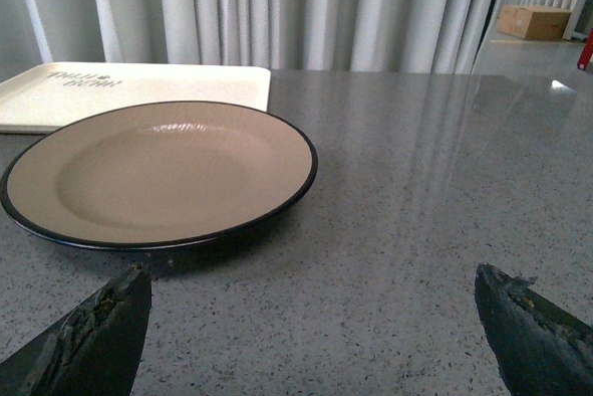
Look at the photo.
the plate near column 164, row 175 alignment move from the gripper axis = 10 cm to the left; 9 cm down
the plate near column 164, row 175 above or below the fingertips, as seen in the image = above
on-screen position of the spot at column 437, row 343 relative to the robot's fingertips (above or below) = below
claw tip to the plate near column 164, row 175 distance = 26 cm
